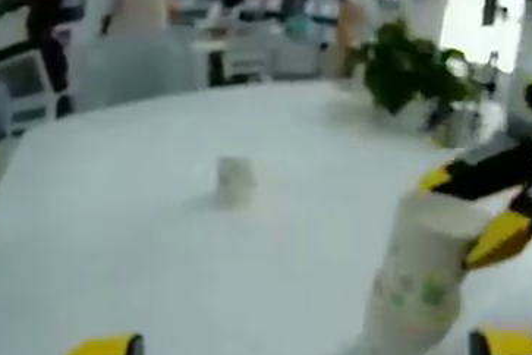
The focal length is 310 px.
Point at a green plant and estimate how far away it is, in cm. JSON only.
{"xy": [405, 66], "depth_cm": 68.8}
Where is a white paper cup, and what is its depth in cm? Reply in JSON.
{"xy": [235, 172], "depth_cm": 43.9}
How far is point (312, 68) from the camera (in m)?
2.938
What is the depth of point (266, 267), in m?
0.371
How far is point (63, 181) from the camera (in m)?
0.490
